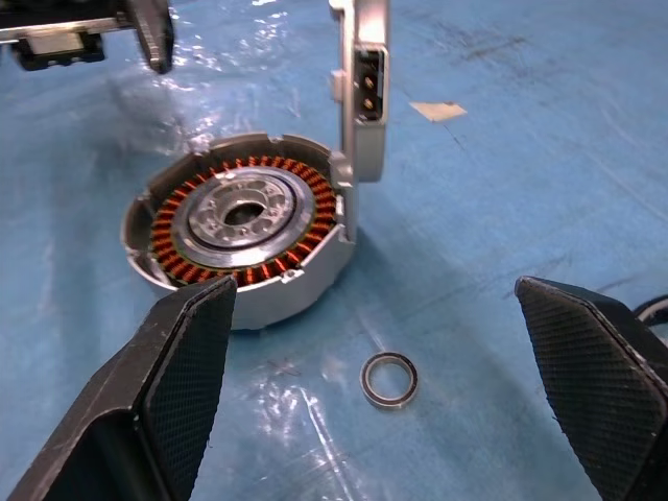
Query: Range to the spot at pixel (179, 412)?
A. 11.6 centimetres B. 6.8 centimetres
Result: B.
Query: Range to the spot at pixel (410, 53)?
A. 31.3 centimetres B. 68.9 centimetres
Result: A.
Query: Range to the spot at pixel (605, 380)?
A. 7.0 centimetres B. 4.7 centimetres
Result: A.
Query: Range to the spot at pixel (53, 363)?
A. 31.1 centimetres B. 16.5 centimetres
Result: B.
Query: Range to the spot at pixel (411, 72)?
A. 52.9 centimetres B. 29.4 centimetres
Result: B.
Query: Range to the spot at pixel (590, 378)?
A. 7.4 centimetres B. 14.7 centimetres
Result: A.
